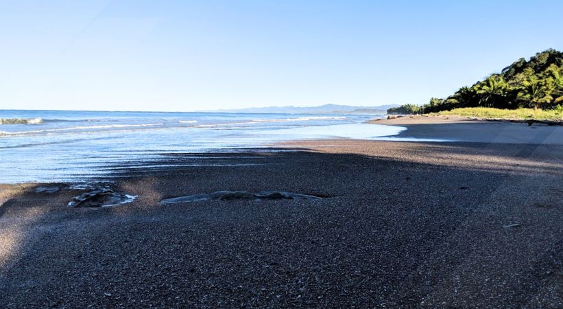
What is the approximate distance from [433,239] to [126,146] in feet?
43.9

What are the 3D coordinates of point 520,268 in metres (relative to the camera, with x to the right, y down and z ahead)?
(1.75, 0.83, 3.04)

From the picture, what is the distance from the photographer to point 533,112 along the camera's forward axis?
43219 millimetres

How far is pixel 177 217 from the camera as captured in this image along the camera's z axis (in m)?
4.69

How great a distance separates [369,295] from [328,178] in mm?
4742

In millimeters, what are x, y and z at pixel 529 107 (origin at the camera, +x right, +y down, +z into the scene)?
(31857, -6045, 53562)

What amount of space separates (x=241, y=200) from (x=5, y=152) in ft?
36.0

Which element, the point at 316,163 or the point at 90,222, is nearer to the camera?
the point at 90,222

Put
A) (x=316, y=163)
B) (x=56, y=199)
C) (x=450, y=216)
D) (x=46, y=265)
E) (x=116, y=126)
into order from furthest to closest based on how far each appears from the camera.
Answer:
1. (x=116, y=126)
2. (x=316, y=163)
3. (x=56, y=199)
4. (x=450, y=216)
5. (x=46, y=265)

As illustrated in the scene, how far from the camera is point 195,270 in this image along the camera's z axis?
10.1 ft

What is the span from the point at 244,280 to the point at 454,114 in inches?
2147

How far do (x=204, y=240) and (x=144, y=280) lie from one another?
3.01ft

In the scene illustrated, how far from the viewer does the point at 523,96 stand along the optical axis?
52250mm

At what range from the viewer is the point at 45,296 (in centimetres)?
273

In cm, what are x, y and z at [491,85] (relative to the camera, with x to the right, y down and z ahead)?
(2974, -977, 5900)

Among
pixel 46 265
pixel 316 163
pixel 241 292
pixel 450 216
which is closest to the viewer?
pixel 241 292

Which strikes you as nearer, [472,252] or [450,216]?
[472,252]

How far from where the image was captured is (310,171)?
833cm

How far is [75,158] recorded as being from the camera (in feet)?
36.2

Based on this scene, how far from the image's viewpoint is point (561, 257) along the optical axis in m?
3.24

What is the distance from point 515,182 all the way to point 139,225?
5.62 metres

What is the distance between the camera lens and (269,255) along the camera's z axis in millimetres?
3377
